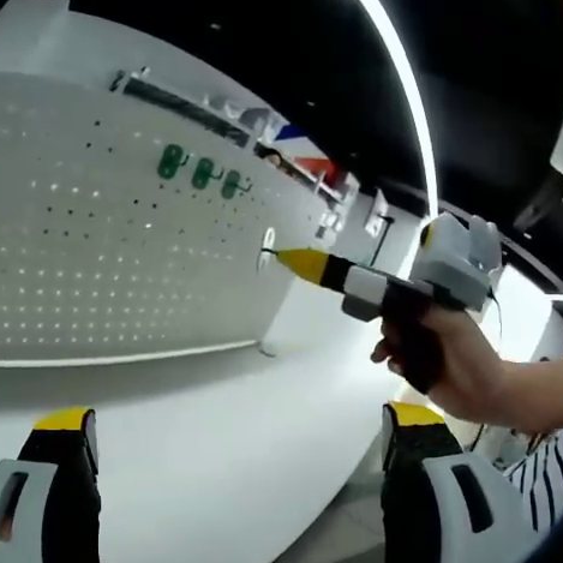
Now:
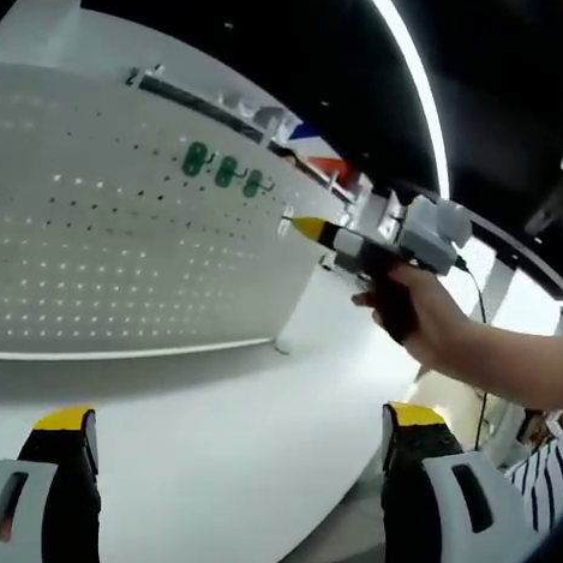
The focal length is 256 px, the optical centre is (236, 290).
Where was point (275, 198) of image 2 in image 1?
[255, 199]
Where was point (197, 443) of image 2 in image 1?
[180, 449]
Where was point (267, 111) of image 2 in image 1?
[253, 111]
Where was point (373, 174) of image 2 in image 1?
[361, 174]
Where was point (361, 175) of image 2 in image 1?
[348, 175]
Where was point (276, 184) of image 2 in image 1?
[256, 184]
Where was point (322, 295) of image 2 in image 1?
[306, 297]
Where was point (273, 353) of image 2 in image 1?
[258, 356]
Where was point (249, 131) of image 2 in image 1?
[234, 133]
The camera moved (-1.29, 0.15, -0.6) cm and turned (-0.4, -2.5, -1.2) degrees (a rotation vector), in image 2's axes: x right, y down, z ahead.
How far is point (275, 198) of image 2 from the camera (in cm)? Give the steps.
In image 1: (255, 199)
Lens distortion: small
Corrected for the turn = (255, 199) rotated by (0.4, 2.5, 1.2) degrees = (268, 197)
Disparity in x = 268 - 275 = -7 px, too small to triangulate
Estimated depth ≈ 39.4 cm
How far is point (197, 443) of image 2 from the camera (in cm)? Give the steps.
In image 1: (180, 449)
Lens distortion: too large to triangulate
Estimated depth ≈ 29.1 cm
